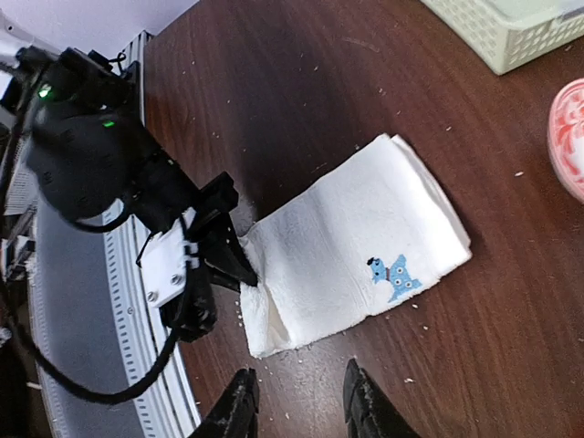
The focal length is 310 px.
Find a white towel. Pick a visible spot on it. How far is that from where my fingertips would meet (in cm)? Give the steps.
Where the fingertips would meet: pixel (301, 382), depth ≈ 9.2 cm
White towel: pixel (365, 237), depth ≈ 26.5 cm
Ahead = object depth − fingertip depth = 26.5 − 9.2 = 17.3 cm
Right of the fingertips ≈ 5.8 cm
Down from the fingertips ≈ -3.7 cm
Total distance = √(ahead² + right² + down²) = √(17.3² + 5.8² + (-3.7)²) = 18.6 cm
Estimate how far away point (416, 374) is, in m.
0.229
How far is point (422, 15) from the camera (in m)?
0.295
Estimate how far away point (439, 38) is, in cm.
28.1
